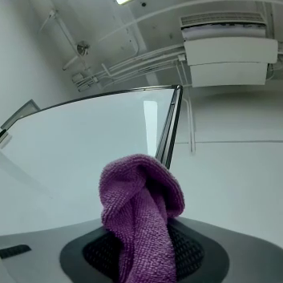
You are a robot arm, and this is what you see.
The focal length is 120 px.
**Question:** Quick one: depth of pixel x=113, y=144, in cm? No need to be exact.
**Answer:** 20 centimetres

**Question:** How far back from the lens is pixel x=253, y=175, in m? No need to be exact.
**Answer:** 0.61 metres

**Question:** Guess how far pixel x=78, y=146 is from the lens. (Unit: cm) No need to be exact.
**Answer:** 23 centimetres

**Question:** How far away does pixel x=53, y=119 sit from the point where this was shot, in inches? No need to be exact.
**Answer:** 15 inches

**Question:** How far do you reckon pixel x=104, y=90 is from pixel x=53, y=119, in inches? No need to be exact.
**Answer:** 76 inches

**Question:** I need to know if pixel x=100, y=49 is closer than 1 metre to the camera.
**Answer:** Nope

